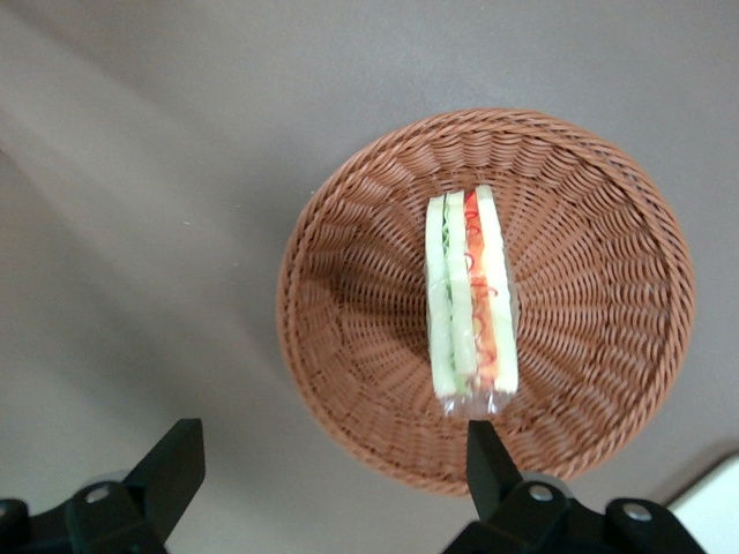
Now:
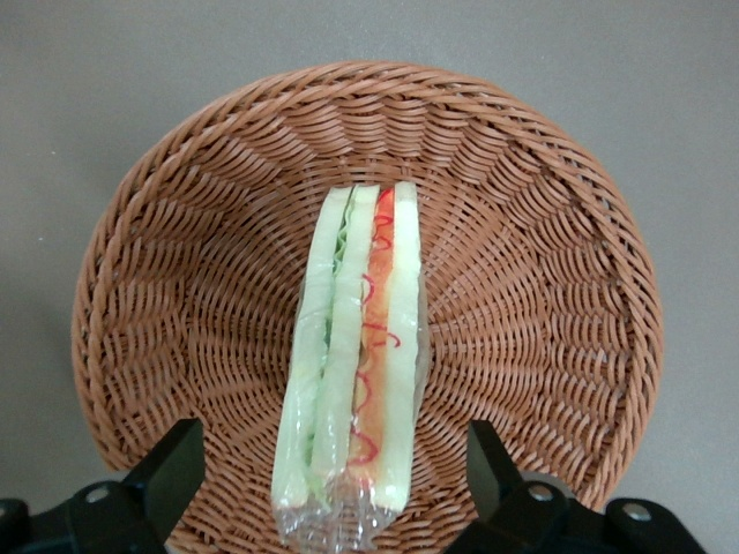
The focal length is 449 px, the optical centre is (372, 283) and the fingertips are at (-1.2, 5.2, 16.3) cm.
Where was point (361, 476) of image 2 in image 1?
[487, 372]
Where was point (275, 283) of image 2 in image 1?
[398, 270]
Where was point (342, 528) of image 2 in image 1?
[480, 402]
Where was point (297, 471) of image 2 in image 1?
[447, 375]
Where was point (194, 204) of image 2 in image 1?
[340, 225]
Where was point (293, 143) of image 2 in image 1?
[401, 172]
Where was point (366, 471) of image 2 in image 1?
[490, 369]
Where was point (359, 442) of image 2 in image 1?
[482, 354]
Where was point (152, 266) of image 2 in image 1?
[318, 270]
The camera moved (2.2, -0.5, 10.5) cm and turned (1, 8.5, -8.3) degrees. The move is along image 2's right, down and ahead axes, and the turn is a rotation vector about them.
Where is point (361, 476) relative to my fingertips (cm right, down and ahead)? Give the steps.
Same point in image 1: (487, 372)
Lens distortion: small
With the camera's turn undone = (487, 372) rotated by (-1, -8.5, 8.3) degrees = (404, 389)
Shift in y = 389 - 476 = -87 px
Pixels from centre = 389 - 283 = 106 px
Depth = (focal length * move down - pixels from centre * move ahead) / shift = (449 * (-0.5) - 106 * 10.5) / (-87) = (-224.5 - 1113) / (-87) = -1337.5 / (-87) = 15.4 cm
Right of the camera = (x - centre x) * depth / focal length = (361 - 372) * 15.4 / 449 = -0.4 cm
Down from the camera = (y - centre y) * depth / focal length = (476 - 283) * 15.4 / 449 = 6.6 cm
Offset = (right, down, depth) - fingertips = (-0.4, 6.6, 15.4) - (-1.2, 5.2, 16.3) = (0.8, 1.4, -0.9) cm
Between the fingers? maybe
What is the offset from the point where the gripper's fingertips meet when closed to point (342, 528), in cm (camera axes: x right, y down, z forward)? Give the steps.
Same point in image 1: (480, 402)
Lens distortion: small
With the camera's turn undone = (480, 402) rotated by (-1, -8.5, 8.3) degrees = (394, 417)
Shift in y = 417 - 528 = -111 px
Pixels from centre = 417 - 283 = 134 px
Depth = (focal length * move down - pixels from centre * move ahead) / shift = (449 * (-0.5) - 134 * 10.5) / (-111) = (-224.5 - 1407) / (-111) = -1631.5 / (-111) = 14.7 cm
Right of the camera = (x - centre x) * depth / focal length = (342 - 372) * 14.7 / 449 = -1.0 cm
Down from the camera = (y - centre y) * depth / focal length = (528 - 283) * 14.7 / 449 = 8.0 cm
Offset = (right, down, depth) - fingertips = (-1.0, 8.0, 14.7) - (-1.2, 5.2, 16.3) = (0.2, 2.8, -1.6) cm
Between the fingers? no
